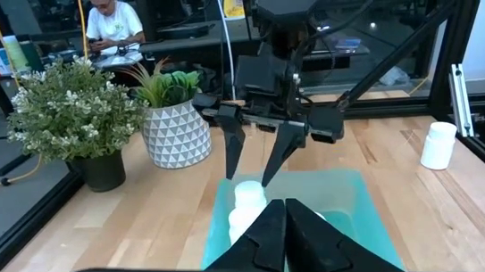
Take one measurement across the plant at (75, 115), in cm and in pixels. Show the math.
Physical span ~ 14.9 cm
Edges: (63, 160), (90, 64)
Apparent span = sqrt((90 - 63)**2 + (160 - 64)**2) = 100 px
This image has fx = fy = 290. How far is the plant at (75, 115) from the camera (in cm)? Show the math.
Distance = focal length * physical span / apparent span = 290 * 14.9 / 100 = 43.2 cm
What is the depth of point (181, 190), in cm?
50.3
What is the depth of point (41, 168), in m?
2.54
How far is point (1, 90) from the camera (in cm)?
265.0
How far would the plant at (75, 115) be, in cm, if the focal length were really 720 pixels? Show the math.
Distance = focal length * physical span / apparent span = 720 * 14.9 / 100 = 107.3 cm
